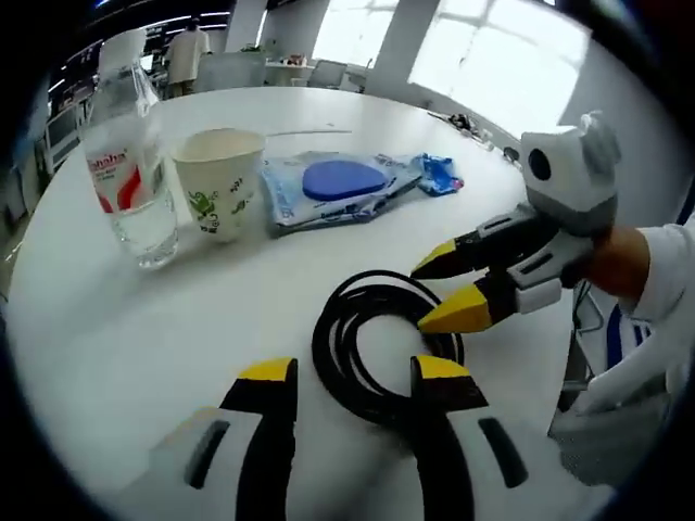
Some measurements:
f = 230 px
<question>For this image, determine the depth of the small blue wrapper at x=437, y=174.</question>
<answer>About 0.372 meters.</answer>
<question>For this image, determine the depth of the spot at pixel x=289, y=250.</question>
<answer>About 0.187 meters.</answer>
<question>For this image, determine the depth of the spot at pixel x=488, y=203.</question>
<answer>About 0.401 meters.</answer>
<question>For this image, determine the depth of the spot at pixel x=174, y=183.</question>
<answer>About 0.200 meters.</answer>
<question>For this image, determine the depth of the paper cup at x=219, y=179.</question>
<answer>About 0.124 meters.</answer>
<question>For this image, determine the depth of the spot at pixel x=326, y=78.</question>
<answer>About 2.213 meters.</answer>
